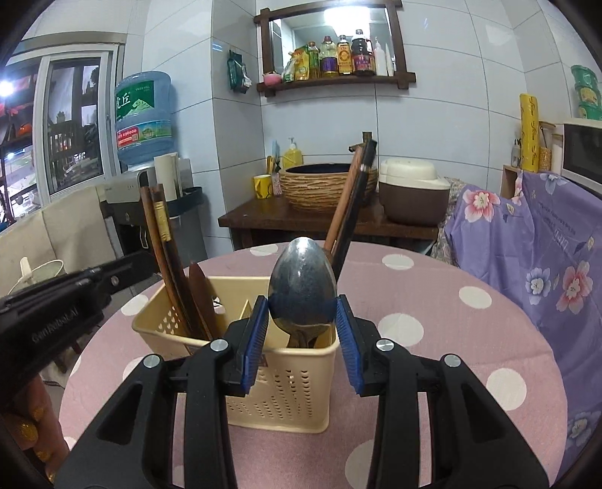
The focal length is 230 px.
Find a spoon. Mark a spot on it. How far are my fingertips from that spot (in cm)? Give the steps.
Where the fingertips would meet: at (303, 306), depth ≈ 12.9 cm
Spoon: at (301, 291), depth ≈ 11.4 cm
Forward = object depth − fingertip depth = 11.4 − 12.9 = -1.5 cm
Right of the fingertips ≈ -0.1 cm
Down from the fingertips ≈ -1.2 cm
Total distance = √(forward² + right² + down²) = √((-1.5)² + (-0.1)² + (-1.2)²) = 1.9 cm
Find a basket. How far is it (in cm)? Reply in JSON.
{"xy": [289, 396], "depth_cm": 13.8}
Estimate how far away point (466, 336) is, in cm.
25.7
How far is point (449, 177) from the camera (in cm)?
92.9
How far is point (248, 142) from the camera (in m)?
1.01
